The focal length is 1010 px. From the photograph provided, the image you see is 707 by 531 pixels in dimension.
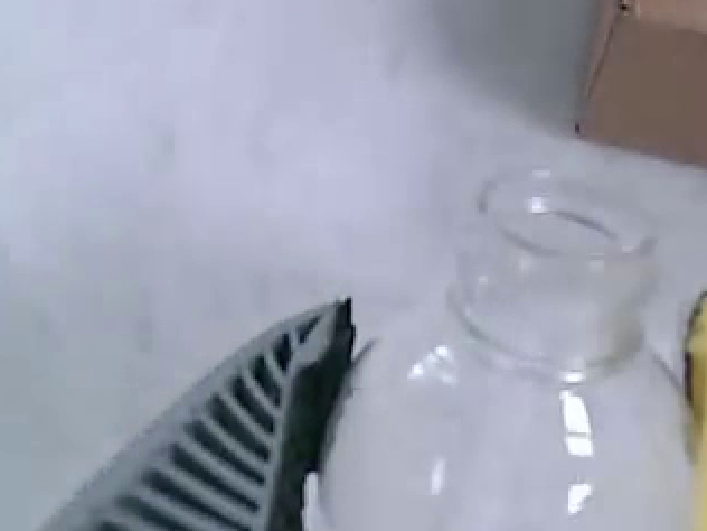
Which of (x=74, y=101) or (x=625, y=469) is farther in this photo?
(x=74, y=101)

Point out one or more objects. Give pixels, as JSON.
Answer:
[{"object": "uncapped bottle", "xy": [517, 487]}]

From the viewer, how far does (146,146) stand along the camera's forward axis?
22.2cm

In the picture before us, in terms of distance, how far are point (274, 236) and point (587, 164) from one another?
0.07m

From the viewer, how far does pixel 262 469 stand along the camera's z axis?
0.10 meters

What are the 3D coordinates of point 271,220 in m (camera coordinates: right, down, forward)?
(-0.017, -0.009, 0.213)

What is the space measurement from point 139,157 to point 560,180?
9.0cm

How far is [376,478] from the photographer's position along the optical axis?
116 mm

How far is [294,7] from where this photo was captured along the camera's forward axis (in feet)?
0.75

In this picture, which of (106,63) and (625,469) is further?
(106,63)

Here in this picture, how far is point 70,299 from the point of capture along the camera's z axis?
0.21 m

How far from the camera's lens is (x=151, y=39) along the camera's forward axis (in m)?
0.23

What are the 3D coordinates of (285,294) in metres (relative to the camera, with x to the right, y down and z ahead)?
(-0.014, 0.006, 0.208)

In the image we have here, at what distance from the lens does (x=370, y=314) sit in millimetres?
204

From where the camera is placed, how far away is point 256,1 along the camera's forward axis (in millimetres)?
231

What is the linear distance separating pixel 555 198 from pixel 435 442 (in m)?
0.10
